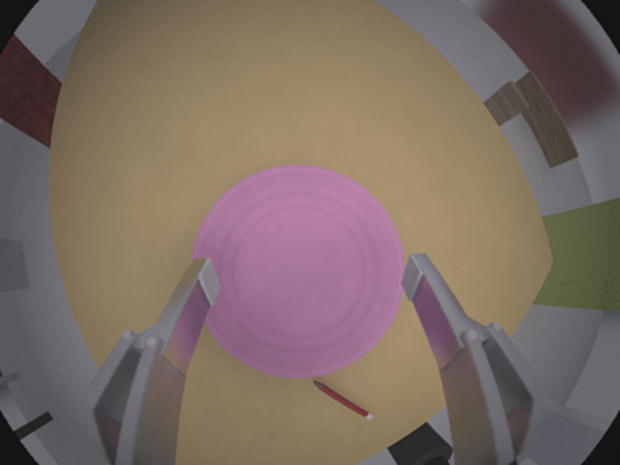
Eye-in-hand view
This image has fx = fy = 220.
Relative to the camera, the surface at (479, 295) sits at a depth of 0.230 m.
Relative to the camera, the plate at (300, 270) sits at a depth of 0.208 m.
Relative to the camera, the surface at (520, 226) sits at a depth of 0.255 m.
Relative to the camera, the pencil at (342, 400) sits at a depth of 0.190 m.
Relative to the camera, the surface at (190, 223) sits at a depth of 0.206 m.
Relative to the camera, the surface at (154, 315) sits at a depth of 0.189 m.
